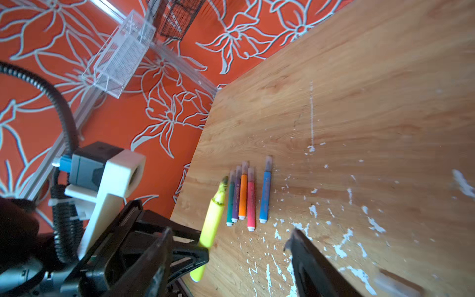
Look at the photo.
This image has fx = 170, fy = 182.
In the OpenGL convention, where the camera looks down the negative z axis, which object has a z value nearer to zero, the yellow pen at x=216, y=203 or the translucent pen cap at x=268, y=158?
the yellow pen
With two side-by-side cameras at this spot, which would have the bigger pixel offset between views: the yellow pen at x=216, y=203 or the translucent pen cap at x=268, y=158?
the yellow pen
